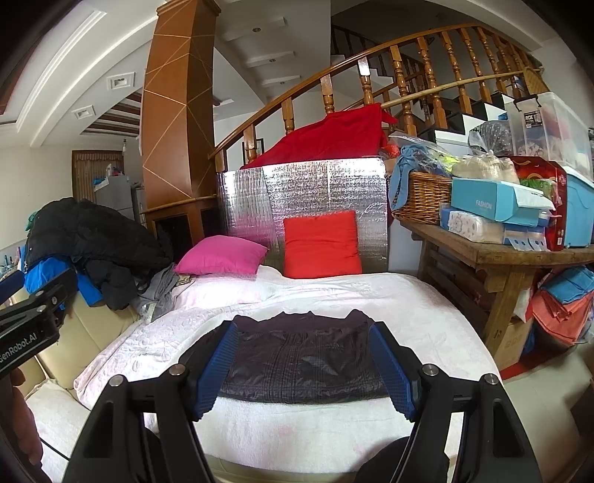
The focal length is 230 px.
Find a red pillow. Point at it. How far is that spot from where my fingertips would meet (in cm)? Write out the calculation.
Where the fingertips would meet: pixel (302, 323), depth ≈ 12.9 cm
Red pillow: pixel (320, 245), depth ≈ 117.8 cm
Ahead = object depth - fingertip depth = 117.8 - 12.9 = 104.9 cm
Right of the fingertips ≈ 10.2 cm
Down from the fingertips ≈ -11.4 cm
Distance = sqrt(ahead^2 + right^2 + down^2) = sqrt(104.9^2 + 10.2^2 + (-11.4)^2) = 106.0 cm
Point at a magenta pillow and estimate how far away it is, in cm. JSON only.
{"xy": [219, 253], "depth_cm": 95.1}
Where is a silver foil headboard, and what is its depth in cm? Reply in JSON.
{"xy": [256, 198], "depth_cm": 128.7}
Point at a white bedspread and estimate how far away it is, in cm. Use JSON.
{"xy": [297, 438], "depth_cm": 33.1}
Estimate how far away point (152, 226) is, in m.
1.163
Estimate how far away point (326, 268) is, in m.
1.111
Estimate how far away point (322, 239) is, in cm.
119.3
